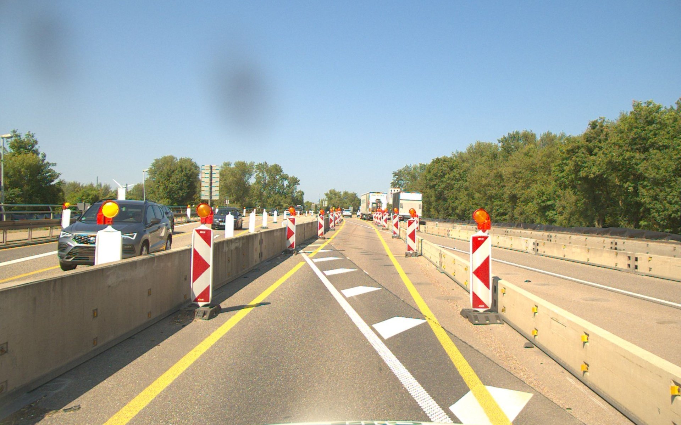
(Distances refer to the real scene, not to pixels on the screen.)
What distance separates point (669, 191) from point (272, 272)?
30784 millimetres

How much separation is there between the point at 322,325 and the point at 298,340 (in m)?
1.00

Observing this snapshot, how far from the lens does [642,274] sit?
14681 mm

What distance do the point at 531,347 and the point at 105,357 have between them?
4649mm

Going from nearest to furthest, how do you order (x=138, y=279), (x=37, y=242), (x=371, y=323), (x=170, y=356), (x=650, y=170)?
1. (x=170, y=356)
2. (x=138, y=279)
3. (x=371, y=323)
4. (x=37, y=242)
5. (x=650, y=170)

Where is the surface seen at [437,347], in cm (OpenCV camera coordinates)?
(103, 149, 644)

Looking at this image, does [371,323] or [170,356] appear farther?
[371,323]

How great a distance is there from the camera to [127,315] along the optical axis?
6.54m

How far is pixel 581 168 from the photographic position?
42605 mm

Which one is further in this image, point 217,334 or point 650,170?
point 650,170

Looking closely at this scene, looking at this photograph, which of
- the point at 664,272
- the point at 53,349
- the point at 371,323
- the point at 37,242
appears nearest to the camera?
the point at 53,349

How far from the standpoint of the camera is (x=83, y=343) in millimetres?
5469

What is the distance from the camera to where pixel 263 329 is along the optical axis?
24.1 feet

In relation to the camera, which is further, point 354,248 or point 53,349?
point 354,248

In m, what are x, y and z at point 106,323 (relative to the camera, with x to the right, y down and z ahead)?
(-2.50, 1.15, 5.99)

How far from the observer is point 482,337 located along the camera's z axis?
720cm

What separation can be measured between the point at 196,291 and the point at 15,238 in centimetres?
1818

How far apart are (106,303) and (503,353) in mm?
4278

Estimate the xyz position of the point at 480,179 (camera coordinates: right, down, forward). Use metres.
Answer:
(16.56, -3.51, 70.47)

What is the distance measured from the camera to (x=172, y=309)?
26.5 feet

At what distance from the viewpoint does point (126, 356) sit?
5934mm

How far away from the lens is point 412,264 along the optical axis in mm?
16690

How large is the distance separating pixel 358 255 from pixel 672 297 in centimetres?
1093
